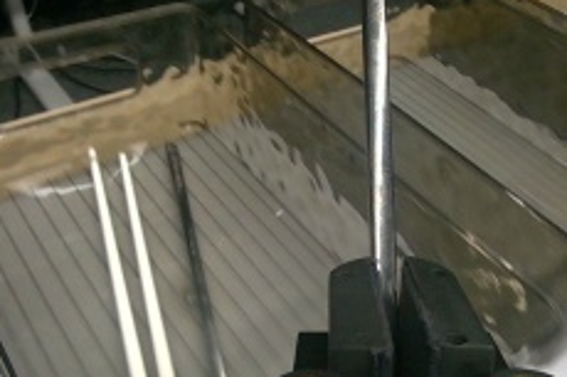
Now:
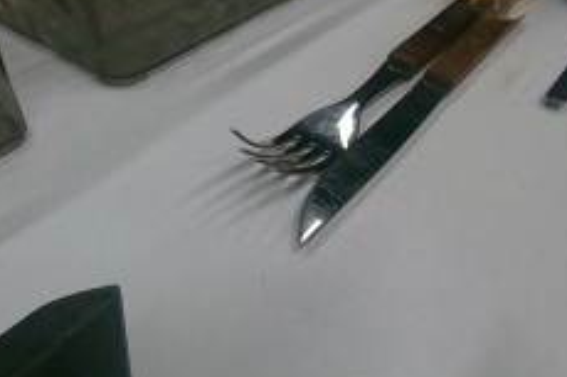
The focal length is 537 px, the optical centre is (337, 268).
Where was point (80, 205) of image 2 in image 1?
out of view
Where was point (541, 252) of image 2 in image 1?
out of view
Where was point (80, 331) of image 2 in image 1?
on the gripper
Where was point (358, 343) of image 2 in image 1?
out of view
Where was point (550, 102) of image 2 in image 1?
out of view
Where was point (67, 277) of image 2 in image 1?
out of view
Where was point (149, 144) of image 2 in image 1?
out of view
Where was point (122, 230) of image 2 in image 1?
out of view
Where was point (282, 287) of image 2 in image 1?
out of view
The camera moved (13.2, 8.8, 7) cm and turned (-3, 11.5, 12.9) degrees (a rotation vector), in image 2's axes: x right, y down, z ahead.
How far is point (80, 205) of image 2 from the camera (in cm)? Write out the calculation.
Match in image 1: out of view, so can't triangulate
Estimated depth ≈ 16.6 cm
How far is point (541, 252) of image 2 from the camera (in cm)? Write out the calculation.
Match in image 1: out of view, so can't triangulate
Estimated depth ≈ 17.9 cm
